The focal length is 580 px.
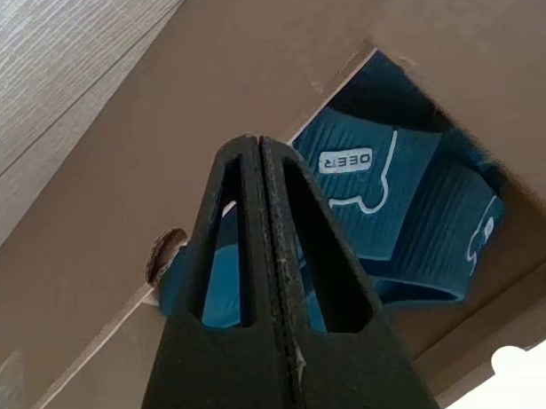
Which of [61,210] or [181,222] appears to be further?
[61,210]

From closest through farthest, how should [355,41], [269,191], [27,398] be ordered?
[269,191] < [355,41] < [27,398]

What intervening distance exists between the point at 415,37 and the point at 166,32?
16.4 cm

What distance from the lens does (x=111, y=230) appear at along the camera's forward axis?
0.862ft

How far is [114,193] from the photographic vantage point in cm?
27.3

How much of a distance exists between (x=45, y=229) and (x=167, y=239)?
5.00 inches

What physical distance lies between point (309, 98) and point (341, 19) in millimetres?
30

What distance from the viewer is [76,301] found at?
26.4 cm

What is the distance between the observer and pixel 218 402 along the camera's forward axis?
7.2cm

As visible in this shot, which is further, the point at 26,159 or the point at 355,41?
the point at 26,159

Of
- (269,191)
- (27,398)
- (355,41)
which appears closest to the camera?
(269,191)

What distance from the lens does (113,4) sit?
28.0 centimetres

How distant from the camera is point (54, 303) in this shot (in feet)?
0.908

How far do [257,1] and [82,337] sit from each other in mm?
167

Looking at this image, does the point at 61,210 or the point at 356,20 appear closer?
the point at 356,20

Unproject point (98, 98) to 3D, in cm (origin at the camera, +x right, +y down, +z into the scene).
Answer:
(-10.0, -6.0, 31.6)

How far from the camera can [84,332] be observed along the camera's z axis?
251 mm

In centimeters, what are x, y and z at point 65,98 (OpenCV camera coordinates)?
(-11.5, -5.9, 30.5)

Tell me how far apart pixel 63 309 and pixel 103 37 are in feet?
0.461

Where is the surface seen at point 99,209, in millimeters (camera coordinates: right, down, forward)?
(-86, 3, 278)

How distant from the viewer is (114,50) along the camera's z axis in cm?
29.9

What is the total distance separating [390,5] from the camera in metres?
0.186

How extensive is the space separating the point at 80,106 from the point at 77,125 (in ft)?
0.046
